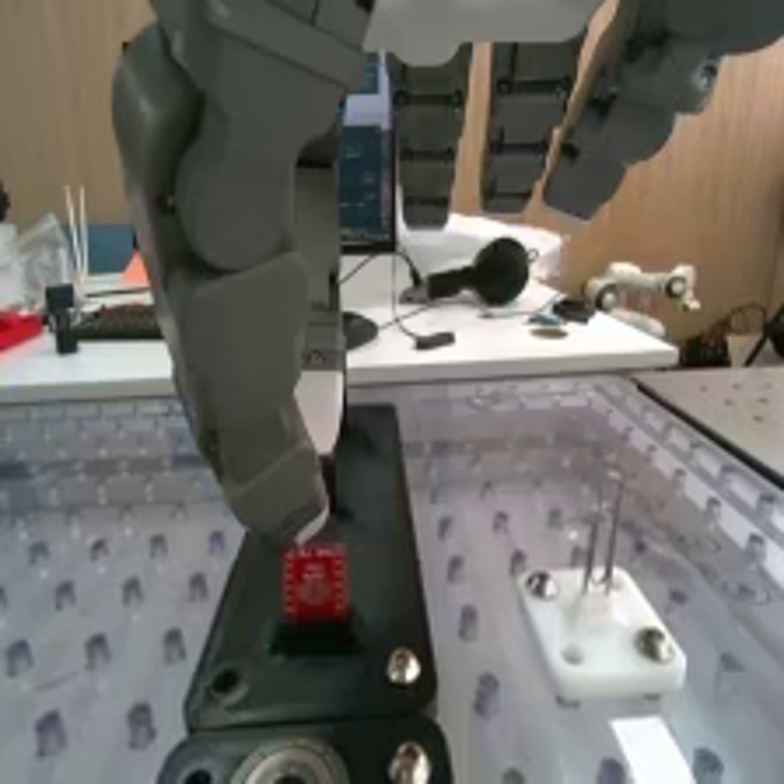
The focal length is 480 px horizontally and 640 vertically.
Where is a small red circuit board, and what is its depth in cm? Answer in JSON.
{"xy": [313, 579], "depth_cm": 14.4}
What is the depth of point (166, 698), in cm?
13.8
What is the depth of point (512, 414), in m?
0.31
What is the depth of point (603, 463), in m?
0.25
